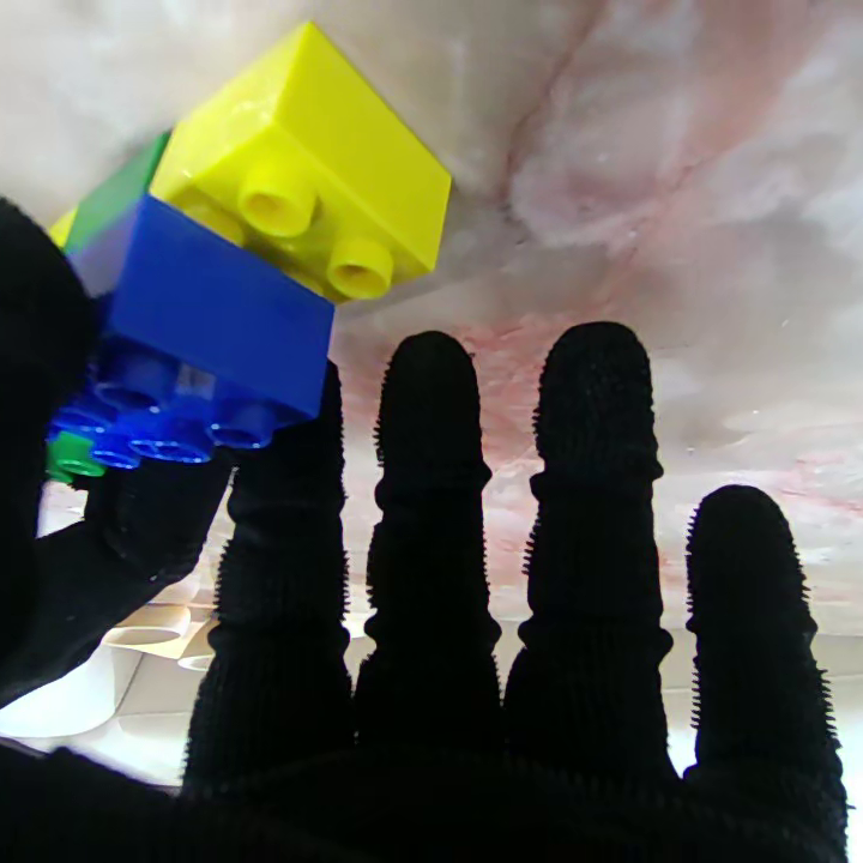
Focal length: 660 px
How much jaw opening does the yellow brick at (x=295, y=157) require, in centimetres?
3.6 cm.
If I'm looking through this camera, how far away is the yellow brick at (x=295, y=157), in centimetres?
8.4 cm.
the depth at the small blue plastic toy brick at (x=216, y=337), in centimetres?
9.3 cm.
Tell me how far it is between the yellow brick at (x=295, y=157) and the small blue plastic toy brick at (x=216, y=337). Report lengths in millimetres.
27 mm.
